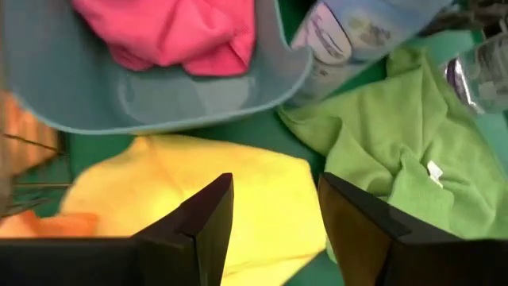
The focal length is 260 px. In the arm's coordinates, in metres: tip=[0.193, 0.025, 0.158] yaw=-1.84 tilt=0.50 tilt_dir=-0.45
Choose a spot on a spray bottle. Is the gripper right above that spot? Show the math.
Spray bottle: pixel (357, 36)
Going straight down, the gripper lands at: (250, 183)
Error right in the picture: about 0.053 m
Error up in the picture: about 0.086 m
Picture right, in the arm's axes = (cos(yaw), sin(yaw)) = (cos(-1.84), sin(-1.84)) = (-0.266, -0.964)
Picture up, in the arm's axes = (-sin(yaw), cos(yaw)) = (0.964, -0.266)
Move = error right * picture right + error up * picture up = 0.053 * (-0.266, -0.964) + 0.086 * (0.964, -0.266) = (0.069, -0.074) m
New position = tip + move = (0.193, 0.025) + (0.069, -0.074) = (0.262, -0.049) m
Length of the move = sqrt(0.069^2 + (-0.074)^2) = 0.101 m
Lined up (within 0.02 m)? 0.101 >= 0.02, so no
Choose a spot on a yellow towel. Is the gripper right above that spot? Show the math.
Yellow towel: pixel (266, 195)
Going straight down, the gripper lands at: (250, 183)
Error right in the picture: about 0.014 m
Error up in the picture: about -0.011 m
Picture right, in the arm's axes = (cos(yaw), sin(yaw)) = (cos(-1.84), sin(-1.84)) = (-0.266, -0.964)
Picture up, in the arm's axes = (-sin(yaw), cos(yaw)) = (0.964, -0.266)
Move = error right * picture right + error up * picture up = 0.014 * (-0.266, -0.964) + (-0.011) * (0.964, -0.266) = (-0.014, -0.011) m
New position = tip + move = (0.193, 0.025) + (-0.014, -0.011) = (0.179, 0.014) m
Length of the move = sqrt((-0.014)^2 + (-0.011)^2) = 0.018 m
Lined up (within 0.02 m)? 0.018 < 0.02, so yes
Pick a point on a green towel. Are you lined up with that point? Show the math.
Green towel: pixel (397, 151)
Going straight down, the gripper lands at: (250, 183)
Error right in the picture: about 0.171 m
Error up in the picture: about 0.036 m
Picture right, in the arm's axes = (cos(yaw), sin(yaw)) = (cos(-1.84), sin(-1.84)) = (-0.266, -0.964)
Picture up, in the arm's axes = (-sin(yaw), cos(yaw)) = (0.964, -0.266)
Move = error right * picture right + error up * picture up = 0.171 * (-0.266, -0.964) + 0.036 * (0.964, -0.266) = (-0.011, -0.174) m
New position = tip + move = (0.193, 0.025) + (-0.011, -0.174) = (0.182, -0.149) m
Length of the move = sqrt((-0.011)^2 + (-0.174)^2) = 0.174 m
Lined up (within 0.02 m)? 0.174 >= 0.02, so no
